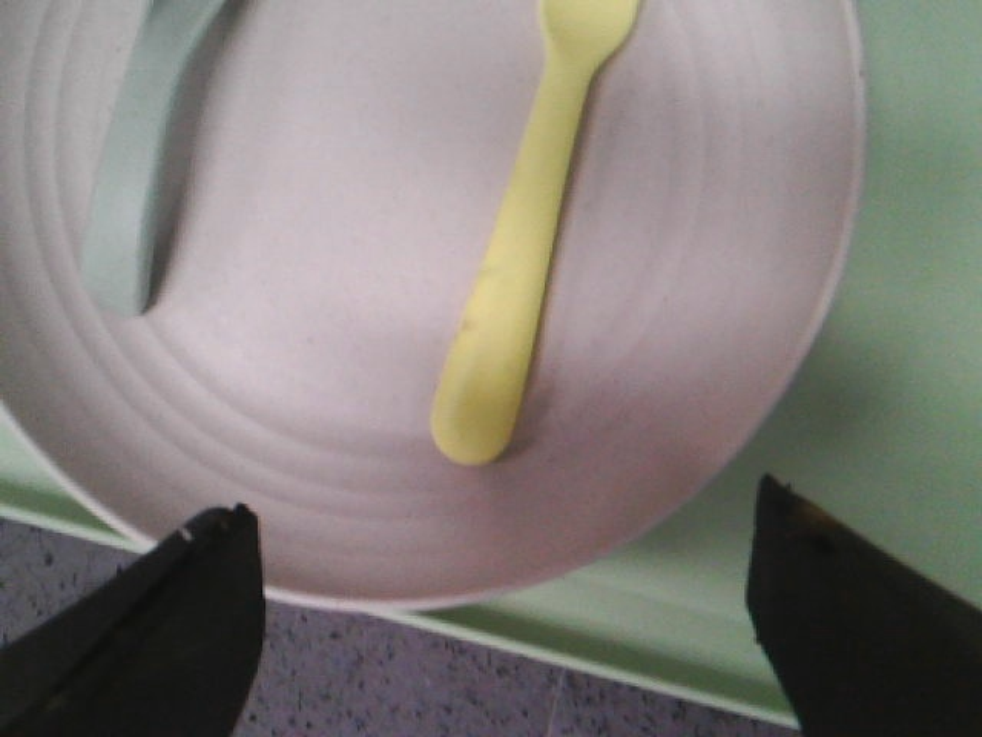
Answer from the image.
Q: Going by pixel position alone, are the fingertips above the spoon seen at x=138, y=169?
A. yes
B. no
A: B
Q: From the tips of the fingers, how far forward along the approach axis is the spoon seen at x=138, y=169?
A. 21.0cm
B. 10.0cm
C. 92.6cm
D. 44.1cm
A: B
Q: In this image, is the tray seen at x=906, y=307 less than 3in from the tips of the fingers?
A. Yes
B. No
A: B
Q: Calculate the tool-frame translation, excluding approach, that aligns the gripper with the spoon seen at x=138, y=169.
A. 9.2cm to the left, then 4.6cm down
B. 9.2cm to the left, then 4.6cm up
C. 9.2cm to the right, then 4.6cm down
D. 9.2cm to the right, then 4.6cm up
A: B
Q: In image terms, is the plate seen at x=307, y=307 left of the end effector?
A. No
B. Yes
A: B
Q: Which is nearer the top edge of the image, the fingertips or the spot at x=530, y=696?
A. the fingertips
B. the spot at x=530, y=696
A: A
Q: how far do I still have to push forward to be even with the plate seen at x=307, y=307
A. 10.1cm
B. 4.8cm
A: A
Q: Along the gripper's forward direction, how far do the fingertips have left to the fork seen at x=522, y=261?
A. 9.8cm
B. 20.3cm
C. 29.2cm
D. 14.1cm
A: A
